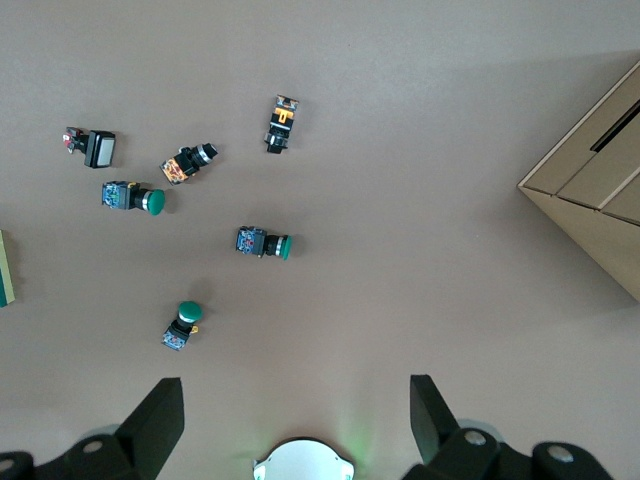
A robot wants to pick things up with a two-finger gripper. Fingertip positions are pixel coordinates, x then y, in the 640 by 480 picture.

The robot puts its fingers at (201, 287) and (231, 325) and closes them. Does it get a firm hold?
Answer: No

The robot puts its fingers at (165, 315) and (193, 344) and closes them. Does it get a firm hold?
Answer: Yes

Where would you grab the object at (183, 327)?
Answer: [[162, 328], [208, 316]]

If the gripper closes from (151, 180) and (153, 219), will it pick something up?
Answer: Yes

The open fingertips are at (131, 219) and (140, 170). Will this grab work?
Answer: Yes

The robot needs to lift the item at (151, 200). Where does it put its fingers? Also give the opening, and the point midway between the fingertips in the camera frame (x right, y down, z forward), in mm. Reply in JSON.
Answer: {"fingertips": [[135, 213], [138, 176]], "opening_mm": 56, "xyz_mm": [-271, -68, 564]}

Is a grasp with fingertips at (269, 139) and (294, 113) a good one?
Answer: No

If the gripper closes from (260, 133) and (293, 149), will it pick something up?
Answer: Yes

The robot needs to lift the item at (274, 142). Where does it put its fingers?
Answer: [[264, 121], [299, 131]]

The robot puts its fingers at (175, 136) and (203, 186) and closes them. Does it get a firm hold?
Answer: Yes

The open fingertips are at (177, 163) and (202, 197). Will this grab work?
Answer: No

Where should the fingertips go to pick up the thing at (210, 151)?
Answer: [[178, 143], [204, 176]]

